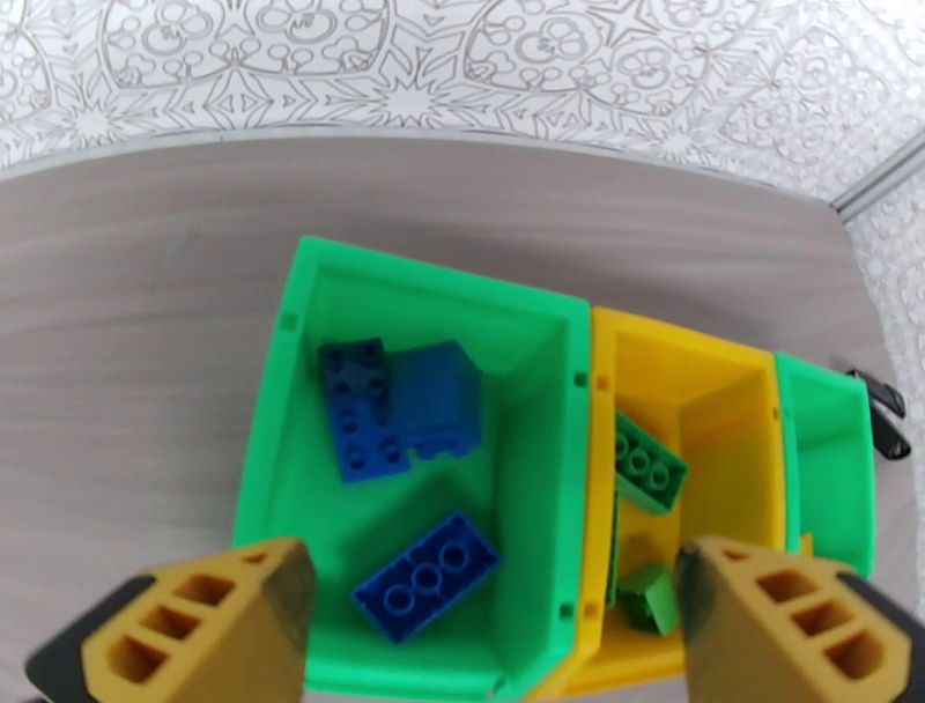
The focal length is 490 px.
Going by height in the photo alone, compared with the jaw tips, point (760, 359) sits higher.
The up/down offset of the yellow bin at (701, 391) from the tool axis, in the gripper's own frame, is 6.2 cm down.
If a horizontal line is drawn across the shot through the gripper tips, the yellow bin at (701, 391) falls above it.
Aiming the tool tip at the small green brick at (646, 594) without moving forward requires 8.0 cm right and 12.5 cm down.
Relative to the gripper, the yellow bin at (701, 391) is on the right.
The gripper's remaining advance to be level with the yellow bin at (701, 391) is 15.6 cm.
